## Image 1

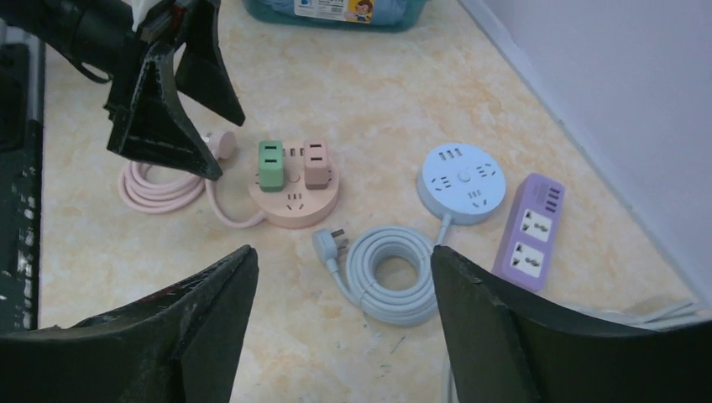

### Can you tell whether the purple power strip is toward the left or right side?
Right.

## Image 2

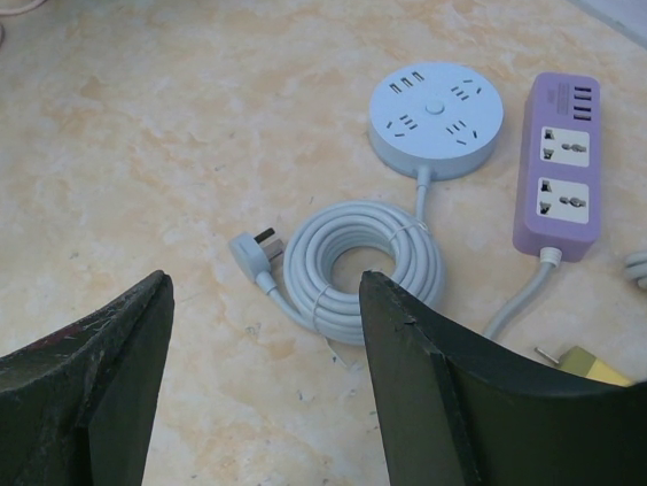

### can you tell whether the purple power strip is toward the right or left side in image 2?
Right.

